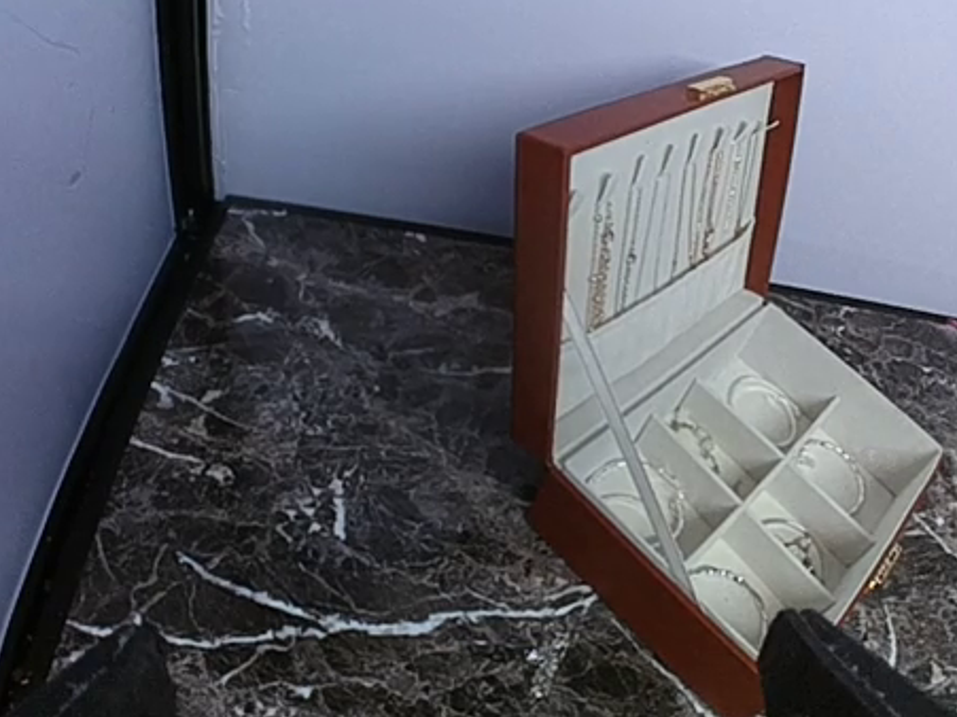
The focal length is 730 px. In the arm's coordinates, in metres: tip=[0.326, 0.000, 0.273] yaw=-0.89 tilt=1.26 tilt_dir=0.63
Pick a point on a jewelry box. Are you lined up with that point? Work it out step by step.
Jewelry box: at (699, 503)
Going straight down, the gripper lands: below the picture
Error right in the picture ≈ 0.184 m
Error up in the picture ≈ 0.183 m
Picture right, in the arm's axes = (cos(yaw), sin(yaw)) = (cos(-0.89), sin(-0.89)) = (0.629, -0.777)
Picture up, in the arm's axes = (-sin(yaw), cos(yaw)) = (0.777, 0.629)
Move = error right × picture right + error up × picture up = 0.184 × (0.629, -0.777) + 0.183 × (0.777, 0.629) = (0.258, -0.028) m
Goal = tip + move = (0.326, 0.000) + (0.258, -0.028) = (0.584, -0.028) m
Length of the move = √(0.258² + (-0.028)²) = 0.260 m
Lined up (within 0.02 m)? 0.260 ≥ 0.02, so no
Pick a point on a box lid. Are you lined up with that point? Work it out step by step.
Box lid: at (652, 194)
Going straight down, the gripper lands: below the picture
Error right in the picture ≈ 0.115 m
Error up in the picture ≈ 0.270 m
Picture right, in the arm's axes = (cos(yaw), sin(yaw)) = (cos(-0.89), sin(-0.89)) = (0.629, -0.777)
Picture up, in the arm's axes = (-sin(yaw), cos(yaw)) = (0.777, 0.629)
Move = error right × picture right + error up × picture up = 0.115 × (0.629, -0.777) + 0.270 × (0.777, 0.629) = (0.282, 0.080) m
Goal = tip + move = (0.326, 0.000) + (0.282, 0.080) = (0.608, 0.080) m
Length of the move = √(0.282² + 0.080²) = 0.293 m
Lined up (within 0.02 m)? 0.293 ≥ 0.02, so no
